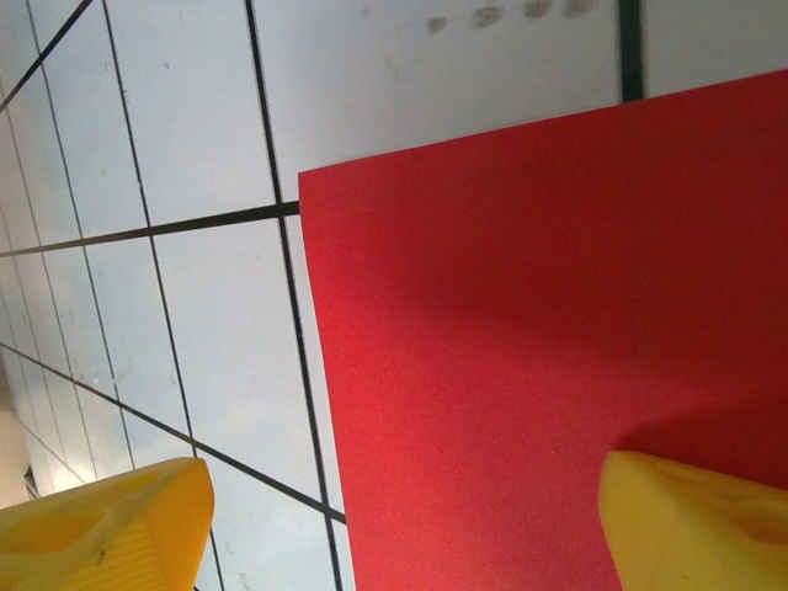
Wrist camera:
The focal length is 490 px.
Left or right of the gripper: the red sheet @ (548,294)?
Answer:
right
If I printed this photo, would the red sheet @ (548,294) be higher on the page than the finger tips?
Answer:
yes
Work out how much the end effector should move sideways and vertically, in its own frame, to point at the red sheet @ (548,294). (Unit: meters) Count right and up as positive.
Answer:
[0.028, 0.031]
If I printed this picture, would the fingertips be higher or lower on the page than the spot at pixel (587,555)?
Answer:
higher
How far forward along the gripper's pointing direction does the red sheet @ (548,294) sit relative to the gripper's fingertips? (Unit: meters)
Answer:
0.017
